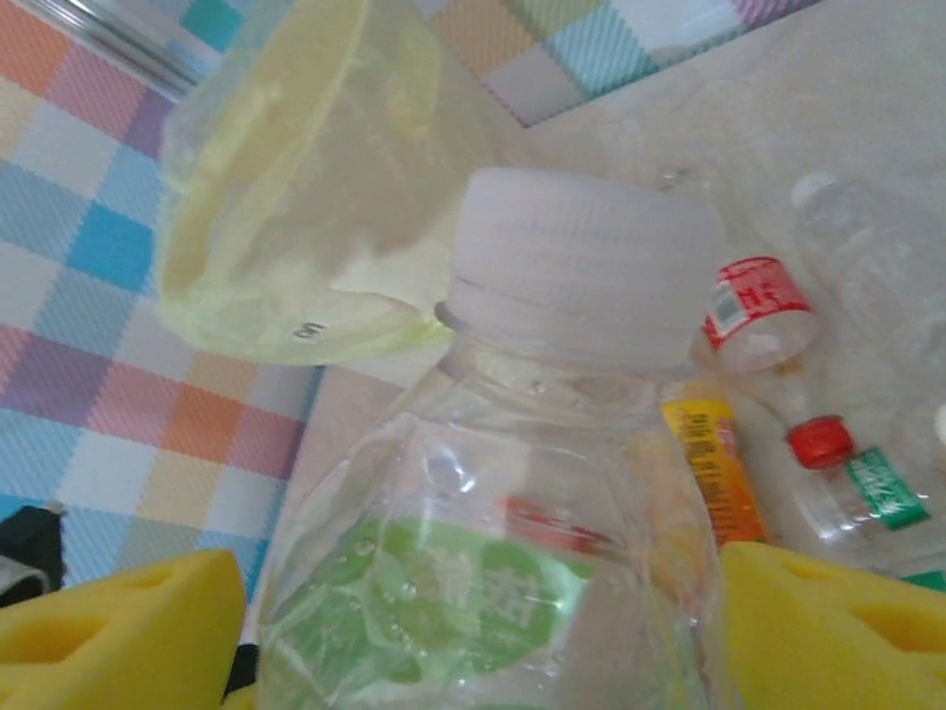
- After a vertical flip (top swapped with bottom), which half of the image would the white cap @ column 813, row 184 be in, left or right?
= right
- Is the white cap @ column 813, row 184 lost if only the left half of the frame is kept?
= yes
